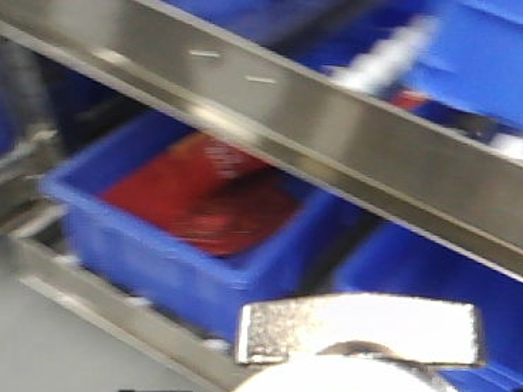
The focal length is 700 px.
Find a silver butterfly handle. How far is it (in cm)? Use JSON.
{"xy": [357, 330], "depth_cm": 12.3}
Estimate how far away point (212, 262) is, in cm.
97.7
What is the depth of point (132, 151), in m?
1.156
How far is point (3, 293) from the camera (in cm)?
135.1
